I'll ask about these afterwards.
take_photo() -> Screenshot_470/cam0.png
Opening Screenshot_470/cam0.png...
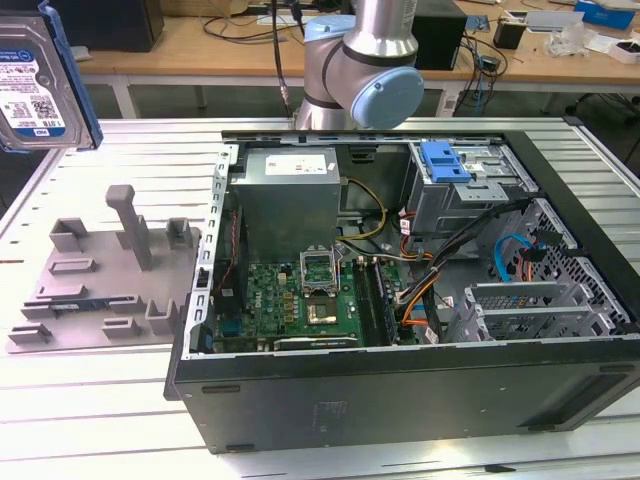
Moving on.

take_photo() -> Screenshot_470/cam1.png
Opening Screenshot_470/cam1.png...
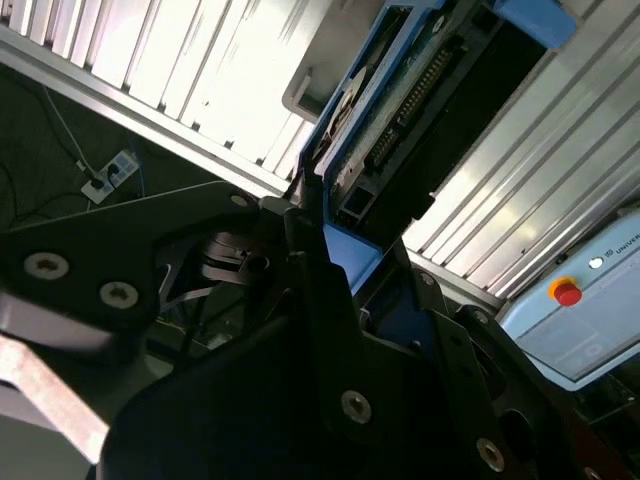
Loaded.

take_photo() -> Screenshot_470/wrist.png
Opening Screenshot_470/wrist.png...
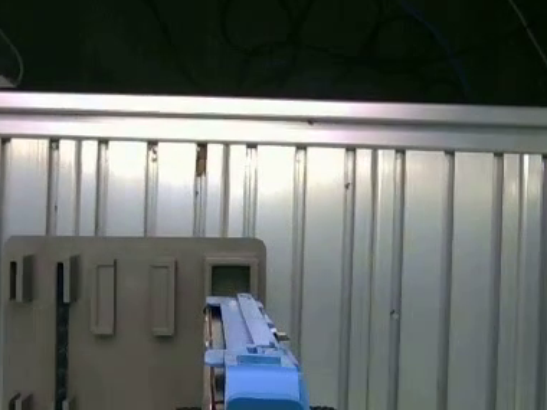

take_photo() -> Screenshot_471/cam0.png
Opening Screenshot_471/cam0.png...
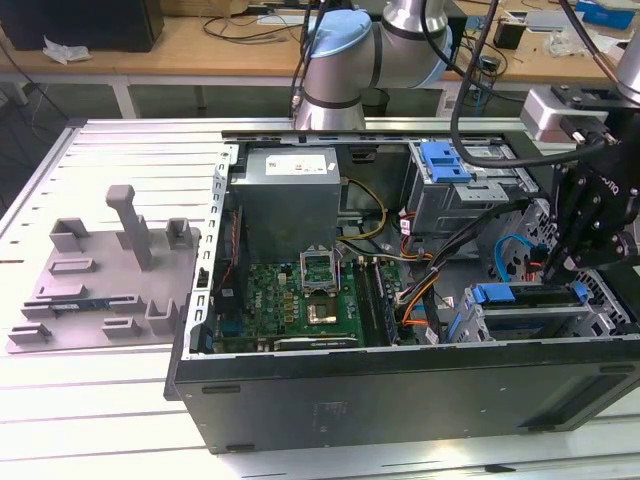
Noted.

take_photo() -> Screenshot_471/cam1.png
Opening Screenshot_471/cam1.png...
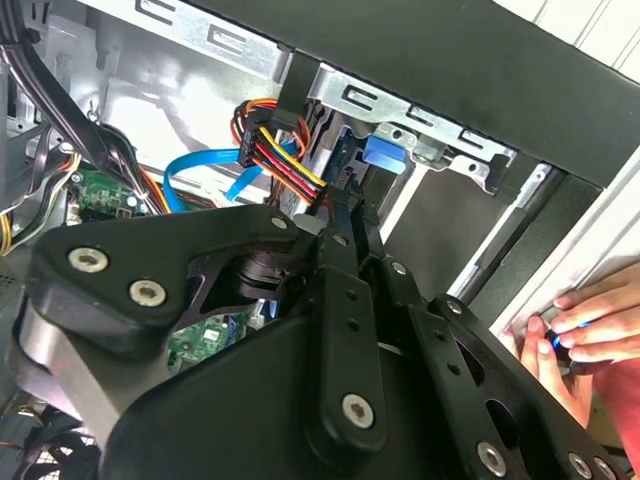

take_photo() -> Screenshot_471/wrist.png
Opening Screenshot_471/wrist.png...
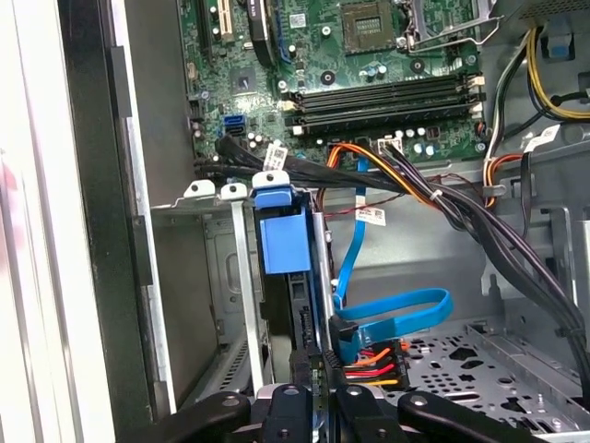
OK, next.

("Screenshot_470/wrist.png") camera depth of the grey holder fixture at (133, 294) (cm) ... 43.8
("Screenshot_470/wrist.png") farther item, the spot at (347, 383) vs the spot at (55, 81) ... spot at (55, 81)
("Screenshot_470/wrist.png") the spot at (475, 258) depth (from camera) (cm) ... 47.5
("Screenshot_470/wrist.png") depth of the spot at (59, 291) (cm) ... 41.6
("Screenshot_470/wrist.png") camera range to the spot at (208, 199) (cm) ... 45.6
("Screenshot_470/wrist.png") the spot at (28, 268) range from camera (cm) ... 42.2
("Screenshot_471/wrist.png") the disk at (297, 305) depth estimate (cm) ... 17.8
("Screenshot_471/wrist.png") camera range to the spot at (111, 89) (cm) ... 16.0
